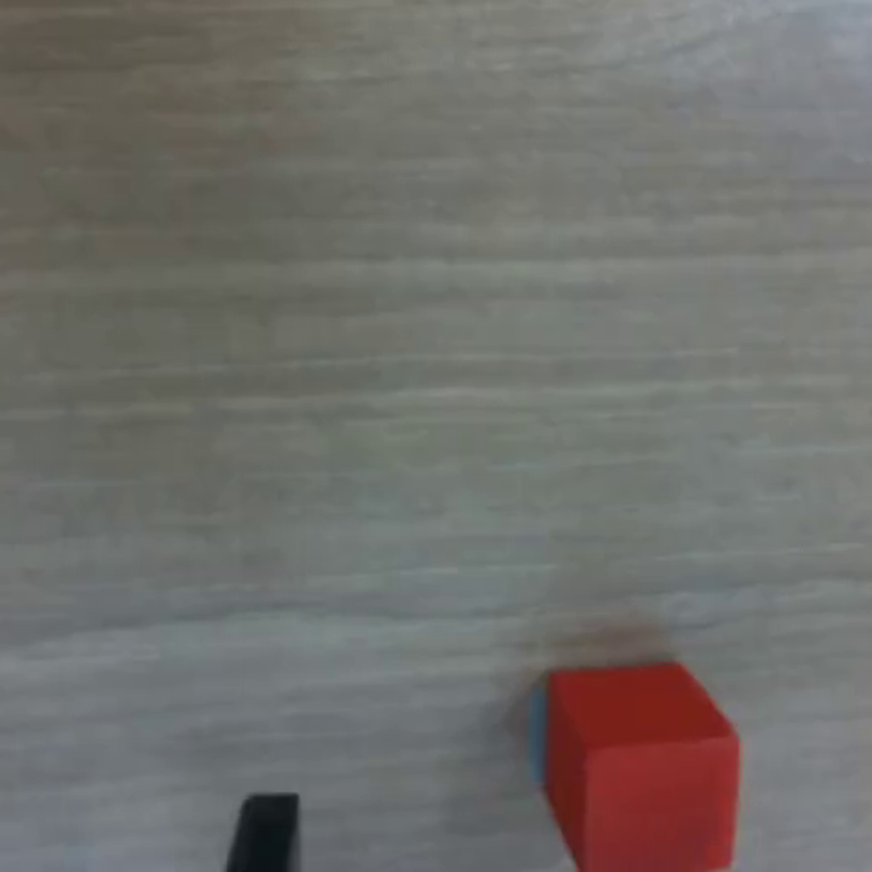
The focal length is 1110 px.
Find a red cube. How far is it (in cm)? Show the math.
Location: (644, 749)
Opposite edges: (547, 767), (738, 767)
Apparent size = 738 - 547 = 191 px
Real size ~ 3.2 cm
Depth = focal length * real size / apparent size = 1110 * 3.2 / 191 = 18.6 cm
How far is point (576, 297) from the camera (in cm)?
18.0
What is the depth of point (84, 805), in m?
0.194
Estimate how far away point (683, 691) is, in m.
0.190
